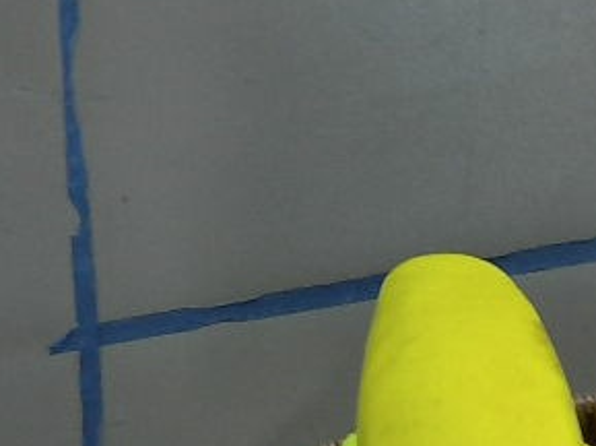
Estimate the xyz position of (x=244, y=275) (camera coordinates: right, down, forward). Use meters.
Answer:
(-0.022, 0.022, 0.403)

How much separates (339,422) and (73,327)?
122mm

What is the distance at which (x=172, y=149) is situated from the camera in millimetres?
426

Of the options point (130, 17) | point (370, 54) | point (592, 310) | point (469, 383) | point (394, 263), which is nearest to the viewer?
point (469, 383)

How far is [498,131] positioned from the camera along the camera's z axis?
1.288 ft

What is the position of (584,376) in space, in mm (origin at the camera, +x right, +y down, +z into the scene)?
(110, 59, 357)

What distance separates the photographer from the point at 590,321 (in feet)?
1.189

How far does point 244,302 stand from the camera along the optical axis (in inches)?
15.73

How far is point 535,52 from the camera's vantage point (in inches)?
15.67

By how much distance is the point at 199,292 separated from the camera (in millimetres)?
405

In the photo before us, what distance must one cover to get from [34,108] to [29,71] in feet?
0.061

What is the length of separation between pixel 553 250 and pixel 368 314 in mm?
79

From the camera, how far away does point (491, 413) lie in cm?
13.7

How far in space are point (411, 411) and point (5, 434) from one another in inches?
12.03

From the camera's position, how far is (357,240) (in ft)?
1.295

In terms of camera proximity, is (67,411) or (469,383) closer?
(469,383)

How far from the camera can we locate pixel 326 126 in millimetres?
412

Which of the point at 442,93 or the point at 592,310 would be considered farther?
the point at 442,93

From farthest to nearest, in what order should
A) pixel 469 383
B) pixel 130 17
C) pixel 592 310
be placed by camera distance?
pixel 130 17
pixel 592 310
pixel 469 383

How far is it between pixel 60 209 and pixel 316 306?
0.124 m

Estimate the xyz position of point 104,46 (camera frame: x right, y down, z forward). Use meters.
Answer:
(-0.087, -0.080, 0.449)

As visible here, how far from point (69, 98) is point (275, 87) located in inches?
3.76

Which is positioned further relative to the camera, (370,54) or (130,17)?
(130,17)
